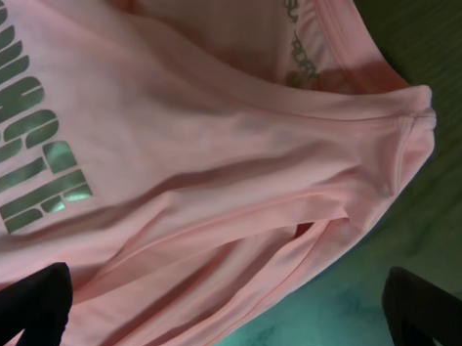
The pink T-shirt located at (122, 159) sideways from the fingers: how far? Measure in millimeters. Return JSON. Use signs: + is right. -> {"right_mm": -67}
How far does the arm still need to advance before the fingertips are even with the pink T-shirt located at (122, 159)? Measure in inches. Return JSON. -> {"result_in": 4.5}
